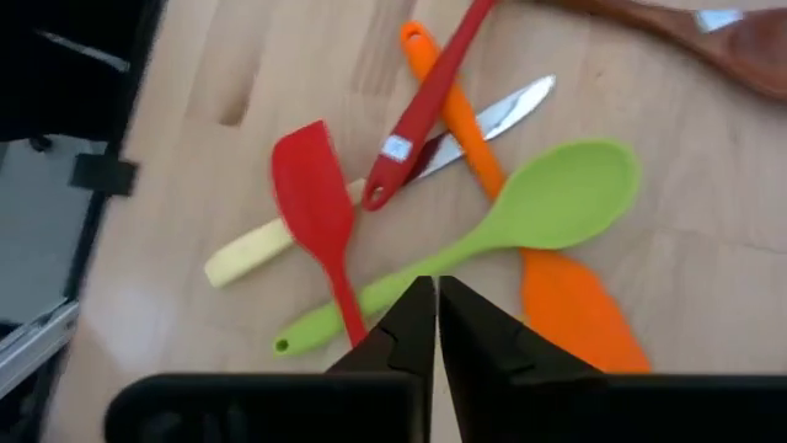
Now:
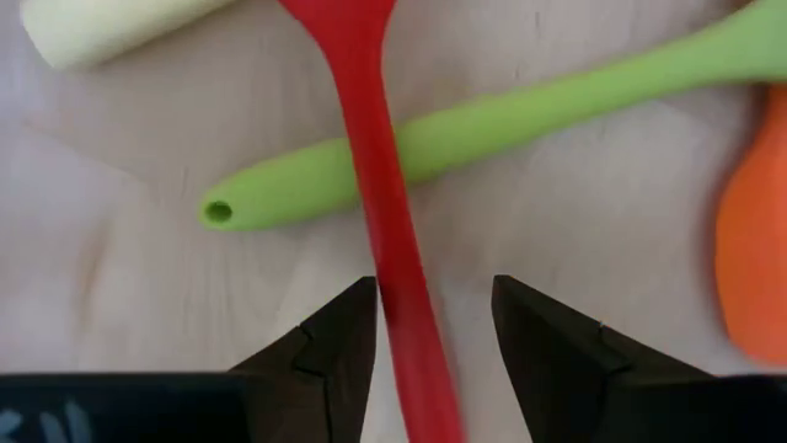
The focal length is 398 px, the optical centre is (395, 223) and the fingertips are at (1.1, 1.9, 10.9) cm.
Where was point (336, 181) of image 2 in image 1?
[334, 321]
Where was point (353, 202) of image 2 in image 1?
[342, 330]
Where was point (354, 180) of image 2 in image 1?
[341, 318]
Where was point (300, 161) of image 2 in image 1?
[318, 314]
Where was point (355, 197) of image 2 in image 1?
[342, 327]
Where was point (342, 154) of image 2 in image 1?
[335, 307]
